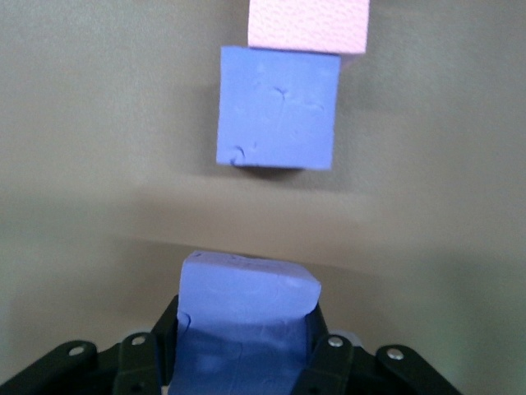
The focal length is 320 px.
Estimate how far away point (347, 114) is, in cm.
21.7
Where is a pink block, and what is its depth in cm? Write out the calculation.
Location: (329, 26)
Edges: (248, 27), (366, 27)
Size in the image = 366 − 248 = 118 px
Physical size ≈ 5.6 cm
Distance from the camera = focal length × physical size / size in the image = 320 × 5.6 / 118 = 15.2 cm
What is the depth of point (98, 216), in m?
0.23
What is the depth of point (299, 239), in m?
0.23
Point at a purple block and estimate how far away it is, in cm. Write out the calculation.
Location: (278, 94)
Edges: (272, 166), (281, 51)
Size in the image = √((281 − 272)² + (166 − 51)²) = 115 px
Physical size ≈ 5.6 cm
Distance from the camera = focal length × physical size / size in the image = 320 × 5.6 / 115 = 15.6 cm
